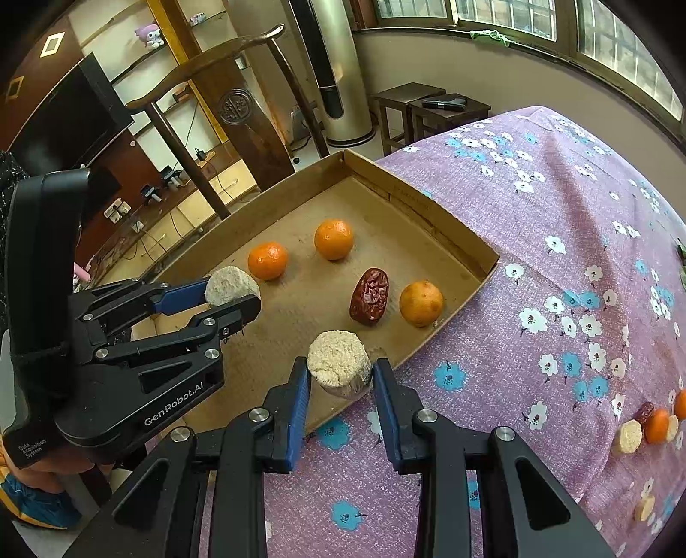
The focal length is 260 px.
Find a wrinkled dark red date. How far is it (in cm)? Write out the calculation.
Location: (370, 295)
Edges: (363, 324), (376, 268)
Size in the image = sqrt((376 - 363)^2 + (324 - 268)^2) = 57 px
Physical size: about 4.3 cm
Depth = focal length * physical size / size in the image = 260 * 4.3 / 57 = 19.6 cm
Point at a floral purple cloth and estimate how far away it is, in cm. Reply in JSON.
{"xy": [539, 357], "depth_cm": 16.1}
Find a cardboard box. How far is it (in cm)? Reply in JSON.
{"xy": [406, 235], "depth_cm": 23.7}
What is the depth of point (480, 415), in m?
0.15
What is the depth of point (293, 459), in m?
0.07
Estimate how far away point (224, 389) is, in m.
0.20
